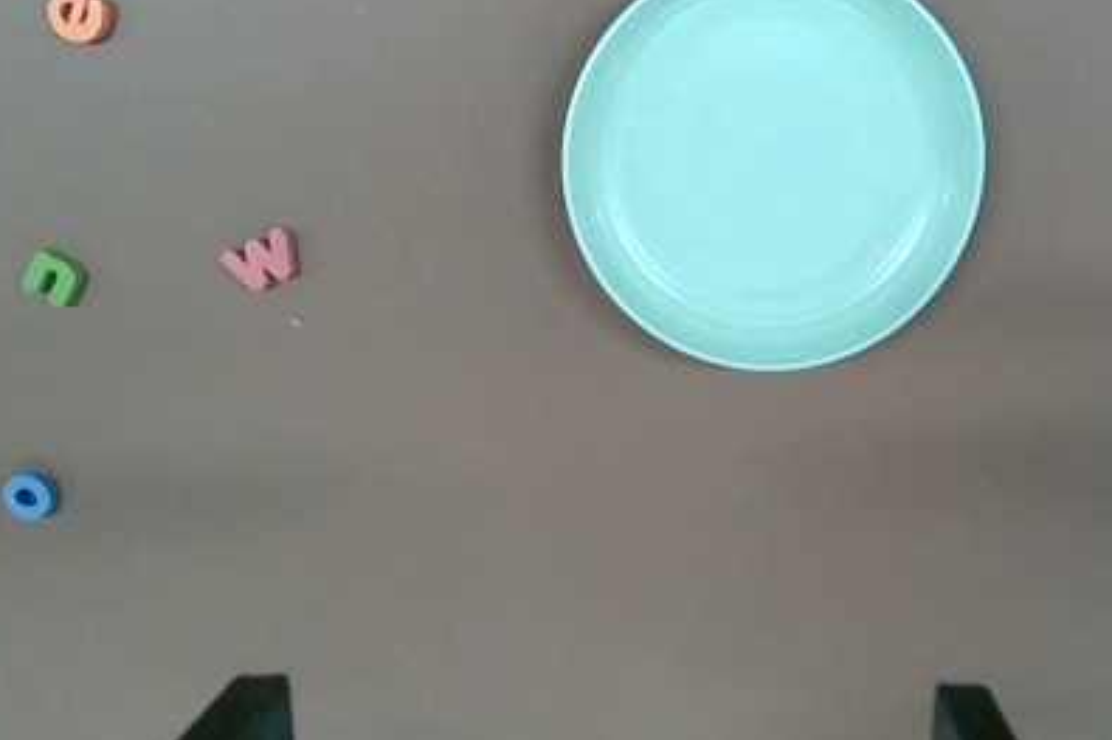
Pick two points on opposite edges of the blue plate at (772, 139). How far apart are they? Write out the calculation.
True size ≈ 19.8 cm
Edge pixels: (564, 158), (983, 158)
Size in the image = 983 - 564 = 419 px
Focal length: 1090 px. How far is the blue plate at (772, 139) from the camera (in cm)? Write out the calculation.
Distance from the camera = focal length × true size / size in the image = 1090 × 19.8 / 419 = 51.5 cm
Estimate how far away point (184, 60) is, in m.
0.522
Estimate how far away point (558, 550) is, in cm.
58.1
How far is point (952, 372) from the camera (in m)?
0.558
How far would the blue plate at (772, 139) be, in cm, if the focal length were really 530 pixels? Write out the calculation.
Distance from the camera = focal length × true size / size in the image = 530 × 19.8 / 419 = 25.0 cm
